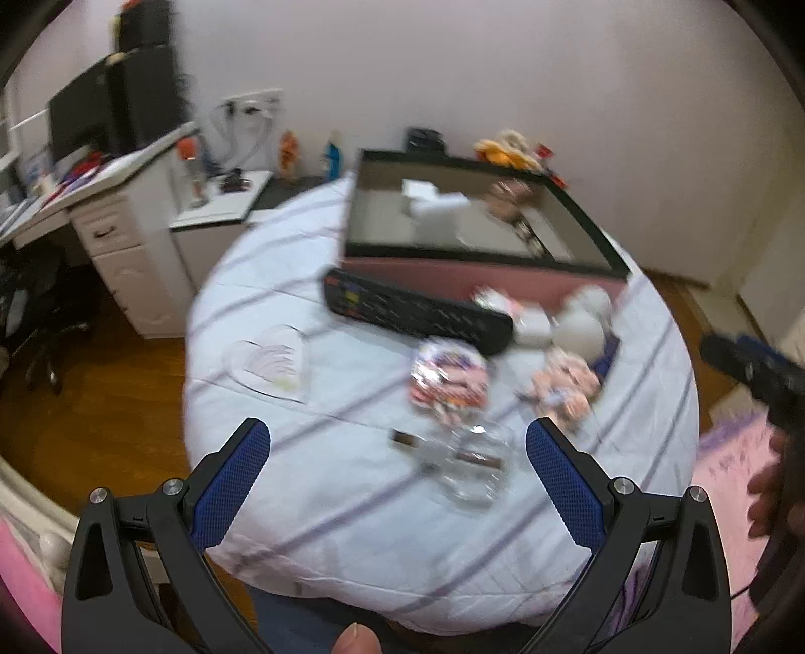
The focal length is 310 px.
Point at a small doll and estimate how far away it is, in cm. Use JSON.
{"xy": [563, 389], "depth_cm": 18.4}
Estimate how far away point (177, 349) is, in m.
1.015
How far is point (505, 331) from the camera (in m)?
0.204
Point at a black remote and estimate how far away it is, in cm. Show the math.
Position in the image: (370, 301)
Endpoints: (323, 287), (512, 338)
Apparent span = sqrt((512 - 323)^2 + (338 - 287)^2) = 196 px
Actual span ≈ 14.6 cm
Distance = focal length * actual span / apparent span = 310 * 14.6 / 196 = 23.1 cm
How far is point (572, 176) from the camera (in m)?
1.158
